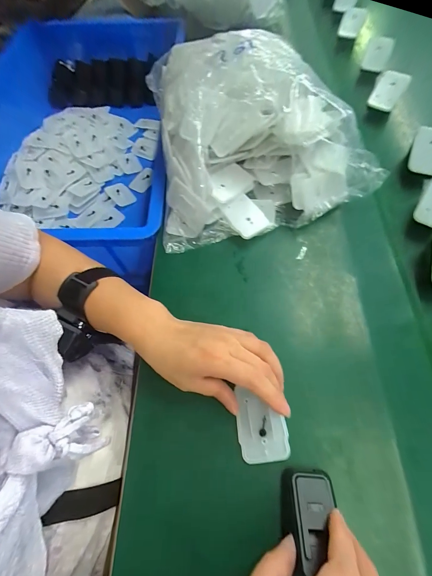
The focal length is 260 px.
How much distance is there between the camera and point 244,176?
355mm

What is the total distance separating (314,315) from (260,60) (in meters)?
0.301

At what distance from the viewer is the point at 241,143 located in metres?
0.331

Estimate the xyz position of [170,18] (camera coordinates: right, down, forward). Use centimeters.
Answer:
(-8.6, -51.5, 49.9)

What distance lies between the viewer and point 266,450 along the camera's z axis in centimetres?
24.0

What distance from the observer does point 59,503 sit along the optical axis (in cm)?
22.7

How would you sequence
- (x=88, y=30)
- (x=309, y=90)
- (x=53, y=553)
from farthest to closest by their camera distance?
(x=88, y=30) → (x=309, y=90) → (x=53, y=553)

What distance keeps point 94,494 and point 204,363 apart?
0.544 feet

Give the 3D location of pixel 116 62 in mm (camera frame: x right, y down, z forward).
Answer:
(-216, -489, 564)

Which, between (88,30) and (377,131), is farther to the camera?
(88,30)

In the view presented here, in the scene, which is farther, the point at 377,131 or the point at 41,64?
the point at 41,64

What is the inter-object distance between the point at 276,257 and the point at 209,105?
0.194m

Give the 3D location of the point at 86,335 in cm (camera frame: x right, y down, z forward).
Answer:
(-13.9, 5.1, 27.8)

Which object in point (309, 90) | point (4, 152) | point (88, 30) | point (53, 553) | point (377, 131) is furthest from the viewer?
point (4, 152)

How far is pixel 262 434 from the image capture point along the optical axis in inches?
9.63

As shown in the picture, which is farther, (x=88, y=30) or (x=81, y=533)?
(x=88, y=30)

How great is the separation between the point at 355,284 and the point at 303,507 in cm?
22.2

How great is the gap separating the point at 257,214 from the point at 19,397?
0.294 m

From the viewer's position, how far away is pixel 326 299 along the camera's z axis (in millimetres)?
295

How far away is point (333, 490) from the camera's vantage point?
0.224 metres

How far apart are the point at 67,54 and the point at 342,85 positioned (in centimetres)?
63.2

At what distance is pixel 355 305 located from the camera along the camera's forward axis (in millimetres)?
289

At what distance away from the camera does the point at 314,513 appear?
199 millimetres
